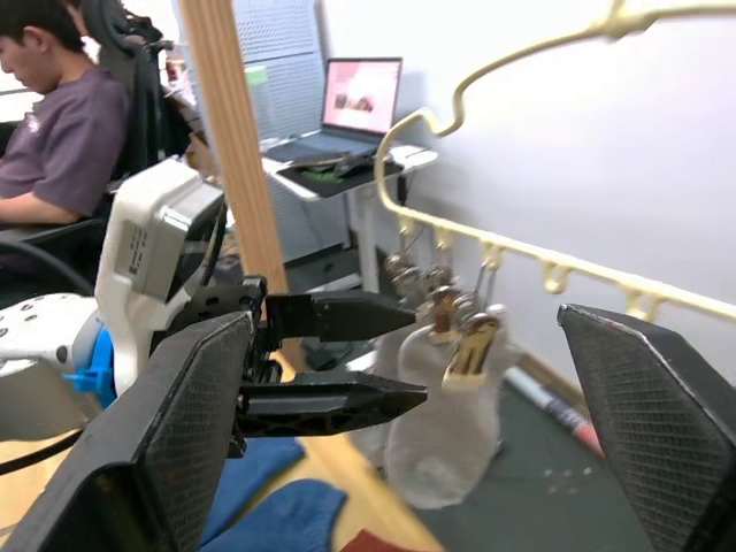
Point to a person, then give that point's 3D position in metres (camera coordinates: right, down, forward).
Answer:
(58,128), at (-0.682, -0.323, 0.966)

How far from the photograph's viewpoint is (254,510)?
0.349m

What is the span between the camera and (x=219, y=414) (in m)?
0.083

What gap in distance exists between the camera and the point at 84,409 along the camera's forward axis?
196mm

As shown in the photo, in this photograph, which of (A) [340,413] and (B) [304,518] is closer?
(A) [340,413]

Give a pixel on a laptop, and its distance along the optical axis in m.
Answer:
[358,99], 1.439 m

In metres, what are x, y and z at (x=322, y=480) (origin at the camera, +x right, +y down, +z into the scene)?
(-0.039, 0.171, 0.372)

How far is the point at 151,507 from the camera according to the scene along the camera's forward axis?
62 millimetres

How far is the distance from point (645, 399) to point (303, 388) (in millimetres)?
113

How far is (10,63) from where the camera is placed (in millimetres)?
968

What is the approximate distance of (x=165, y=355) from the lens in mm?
76

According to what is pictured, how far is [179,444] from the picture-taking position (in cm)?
6.7

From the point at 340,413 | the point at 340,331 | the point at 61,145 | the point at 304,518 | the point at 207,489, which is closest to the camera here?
the point at 207,489

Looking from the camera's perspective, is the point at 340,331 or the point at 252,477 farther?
the point at 252,477

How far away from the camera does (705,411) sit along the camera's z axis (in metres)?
0.062

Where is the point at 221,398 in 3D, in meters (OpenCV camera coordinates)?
(-0.028, 0.023, 0.084)

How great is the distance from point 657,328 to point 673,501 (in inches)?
1.19

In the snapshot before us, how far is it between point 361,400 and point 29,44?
1203 mm

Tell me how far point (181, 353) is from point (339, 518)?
0.319 m
